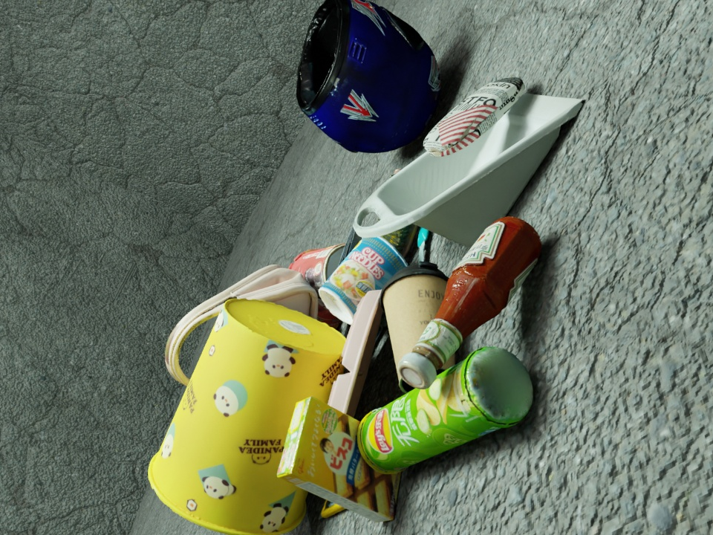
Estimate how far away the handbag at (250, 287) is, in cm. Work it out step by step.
Edges: (164, 361), (310, 285)
Actual size across the line of sight ≈ 25.3 cm
Size in pixels = sqrt((310 - 164)^2 + (361 - 285)^2) = 165 px
Focal length ≈ 680 px
Distance from the camera = focal length * actual size / size in pixels = 680 * 25.3 / 165 = 104.3 cm
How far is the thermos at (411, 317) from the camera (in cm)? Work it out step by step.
Edges: (446, 277), (393, 355)
Actual size across the line of sight ≈ 10.8 cm
Size in pixels = sqrt((446 - 393)^2 + (355 - 277)^2) = 94 px
Distance from the camera = focal length * actual size / size in pixels = 680 * 10.8 / 94 = 78.1 cm
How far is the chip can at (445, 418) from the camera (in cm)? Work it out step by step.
Edges: (358, 443), (528, 373)
Actual size across the line of sight ≈ 17.9 cm
Size in pixels = sqrt((528 - 358)^2 + (443 - 373)^2) = 184 px
Distance from the camera = focal length * actual size / size in pixels = 680 * 17.9 / 184 = 66.2 cm
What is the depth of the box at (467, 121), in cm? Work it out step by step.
Edges: (428, 153), (518, 77)
Actual size across the line of sight ≈ 14.8 cm
Size in pixels = sqrt((518 - 428)^2 + (153 - 77)^2) = 118 px
Distance from the camera = focal length * actual size / size in pixels = 680 * 14.8 / 118 = 85.3 cm
